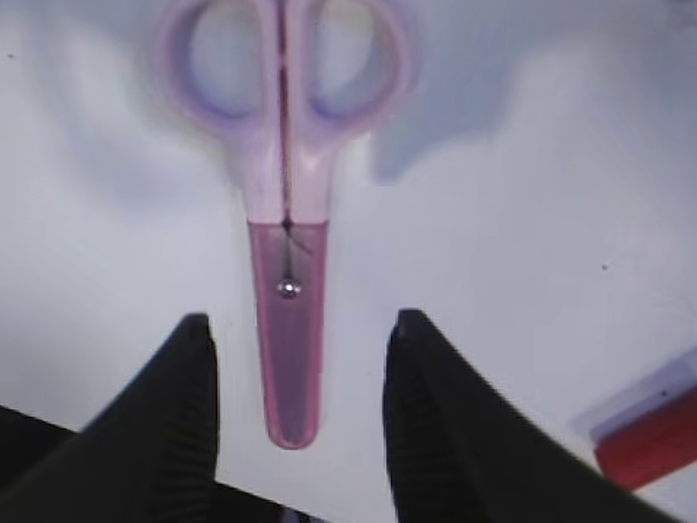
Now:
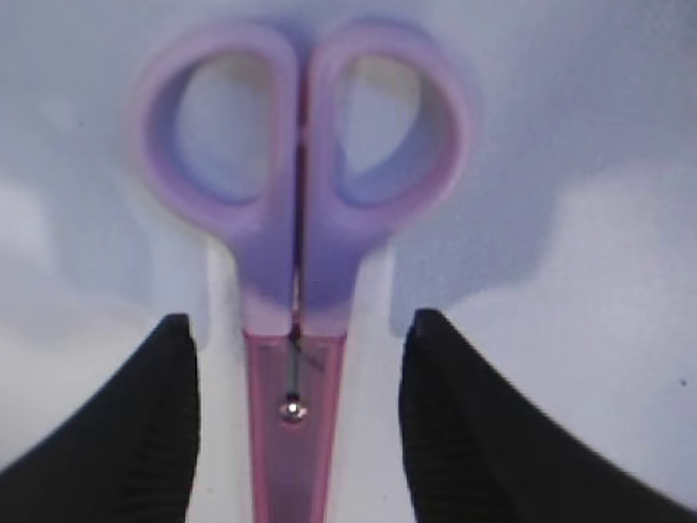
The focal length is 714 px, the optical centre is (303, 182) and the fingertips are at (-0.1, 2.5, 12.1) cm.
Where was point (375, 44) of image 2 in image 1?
out of view
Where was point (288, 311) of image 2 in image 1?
[280, 202]
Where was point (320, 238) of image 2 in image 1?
[301, 143]
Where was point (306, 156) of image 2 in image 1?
[287, 78]
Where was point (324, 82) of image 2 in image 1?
[295, 19]
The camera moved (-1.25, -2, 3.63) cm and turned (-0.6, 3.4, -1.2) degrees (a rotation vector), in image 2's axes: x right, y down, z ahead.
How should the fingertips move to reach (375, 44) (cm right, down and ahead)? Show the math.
In image 1: out of view, so can't triangulate
Estimated depth ≈ 11.0 cm
Right of the camera = (x − centre x) × depth / focal length = (375 − 303) × 11.0 / 714 = 1.1 cm
Down from the camera = (y − centre y) × depth / focal length = (44 − 182) × 11.0 / 714 = -2.1 cm
Offset = (right, down, depth) − fingertips = (1.1, -2.1, 11.0) − (-0.1, 2.5, 12.1) = (1.2, -4.6, -1.1) cm
Between the fingers? no
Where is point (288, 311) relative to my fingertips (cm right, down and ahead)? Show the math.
In image 1: (280, 202)
Lens distortion: small
With the camera's turn undone = (280, 202) rotated by (0.6, -3.4, 1.2) degrees = (237, 194)
Parallax in y = 194 − 311 = -117 px
Pixels from centre = 194 − 182 = 12 px
Depth = (focal length × move down − pixels from centre × move ahead) / parallax = (714 × (-2) − 12 × 3.63) / (-117) = (-1428 − 43.56) / (-117) = -1471.56 / (-117) = 12.6 cm
Right of the camera = (x − centre x) × depth / focal length = (288 − 303) × 12.6 / 714 = -0.3 cm
Down from the camera = (y − centre y) × depth / focal length = (311 − 182) × 12.6 / 714 = 2.3 cm
Offset = (right, down, depth) − fingertips = (-0.3, 2.3, 12.6) − (-0.1, 2.5, 12.1) = (-0.2, -0.2, 0.5) cm
Between the fingers? maybe
